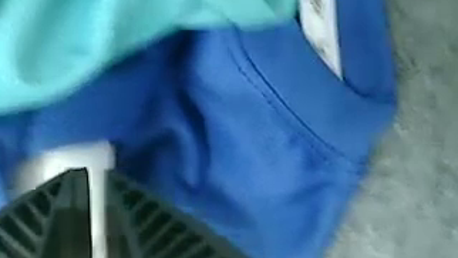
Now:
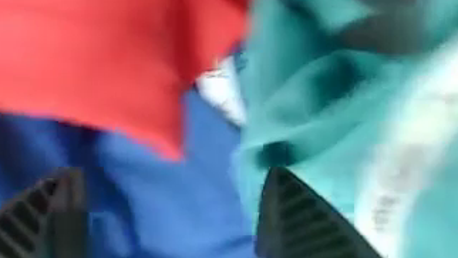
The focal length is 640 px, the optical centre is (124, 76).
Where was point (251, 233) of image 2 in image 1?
[328, 180]
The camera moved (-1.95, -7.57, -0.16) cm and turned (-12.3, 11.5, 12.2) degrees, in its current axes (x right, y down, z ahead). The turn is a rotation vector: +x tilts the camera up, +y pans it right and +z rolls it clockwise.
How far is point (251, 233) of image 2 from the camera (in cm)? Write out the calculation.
In image 1: (328, 180)
Lens distortion: small
Corrected for the turn = (328, 180) rotated by (12.3, -11.5, -12.2) degrees = (195, 11)
Parallax in y = 11 − 233 = -222 px
Pixels from centre = 11 − 76 = -65 px
Depth = (focal length × move down − pixels from centre × move ahead) ÷ parallax = (640 × (-7.57) − (-65) × (-0.16)) ÷ (-222) = (-4844.8 − 10.4) ÷ (-222) = -4855.2 ÷ (-222) = 21.9 cm
